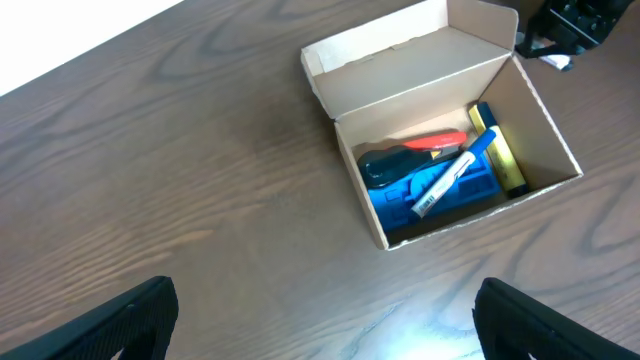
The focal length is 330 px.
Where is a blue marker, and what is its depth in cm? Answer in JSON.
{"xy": [423, 205], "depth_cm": 35.9}
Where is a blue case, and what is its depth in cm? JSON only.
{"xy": [476, 186], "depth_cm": 37.1}
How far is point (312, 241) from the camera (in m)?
0.399
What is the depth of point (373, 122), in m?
0.361
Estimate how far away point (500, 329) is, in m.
0.082
